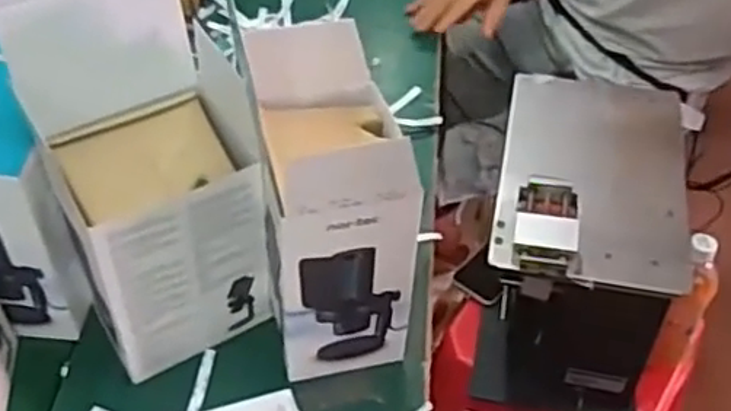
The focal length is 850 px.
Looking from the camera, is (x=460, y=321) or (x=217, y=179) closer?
(x=217, y=179)

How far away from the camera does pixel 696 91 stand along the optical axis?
1403 millimetres

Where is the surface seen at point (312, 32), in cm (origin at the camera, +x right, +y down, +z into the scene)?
(-4.7, -15.2, 74.6)

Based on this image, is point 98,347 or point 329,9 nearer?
point 98,347

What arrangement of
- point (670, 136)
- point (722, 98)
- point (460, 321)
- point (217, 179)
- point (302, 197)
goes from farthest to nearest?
point (722, 98)
point (460, 321)
point (670, 136)
point (217, 179)
point (302, 197)

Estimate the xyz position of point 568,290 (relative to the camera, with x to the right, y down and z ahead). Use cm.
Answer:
(25.0, 10.5, 104.8)

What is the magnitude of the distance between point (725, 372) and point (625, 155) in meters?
0.839

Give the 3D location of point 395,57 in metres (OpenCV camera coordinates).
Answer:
(0.041, -0.205, 1.176)

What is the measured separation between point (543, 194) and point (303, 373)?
34.9cm

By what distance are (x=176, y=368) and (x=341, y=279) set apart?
0.222 metres

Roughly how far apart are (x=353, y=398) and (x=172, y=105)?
324 millimetres

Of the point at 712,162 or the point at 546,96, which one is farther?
the point at 712,162

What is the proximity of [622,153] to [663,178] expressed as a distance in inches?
2.27

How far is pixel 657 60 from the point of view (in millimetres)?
1372

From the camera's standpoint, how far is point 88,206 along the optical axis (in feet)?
2.129

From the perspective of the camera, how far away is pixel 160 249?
2.294ft

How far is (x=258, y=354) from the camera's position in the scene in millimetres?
837

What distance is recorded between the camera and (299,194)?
2.078 ft

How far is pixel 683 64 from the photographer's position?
53.88 inches

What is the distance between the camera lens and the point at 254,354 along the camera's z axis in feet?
2.751

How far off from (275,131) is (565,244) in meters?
0.351

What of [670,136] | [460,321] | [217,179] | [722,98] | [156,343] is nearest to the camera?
[217,179]

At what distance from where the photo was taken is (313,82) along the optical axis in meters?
0.762
